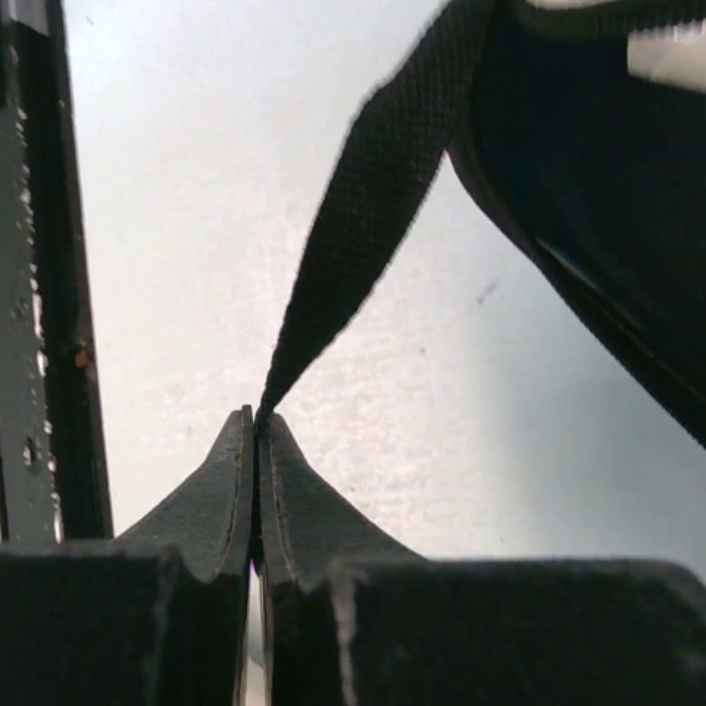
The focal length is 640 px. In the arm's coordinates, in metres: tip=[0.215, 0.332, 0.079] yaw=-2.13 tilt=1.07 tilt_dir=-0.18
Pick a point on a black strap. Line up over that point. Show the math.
Black strap: at (369, 191)
Where the gripper would land: (374, 416)
Offset right in the image ≈ 0.036 m
Offset up in the image ≈ 0.045 m
Image right, in the arm's axes = (cos(yaw), sin(yaw)) = (cos(-2.13), sin(-2.13)) = (-0.531, -0.848)
Image up, in the arm's axes = (-sin(yaw), cos(yaw)) = (0.848, -0.531)
Move = offset right * image right + offset up * image up = 0.036 * (-0.531, -0.848) + 0.045 * (0.848, -0.531) = (0.019, -0.054) m
New position = tip + move = (0.215, 0.332) + (0.019, -0.054) = (0.234, 0.278) m
Distance to move = sqrt(0.019^2 + (-0.054)^2) = 0.057 m
Already lined up (within 0.02 m)? 0.057 >= 0.02, so no
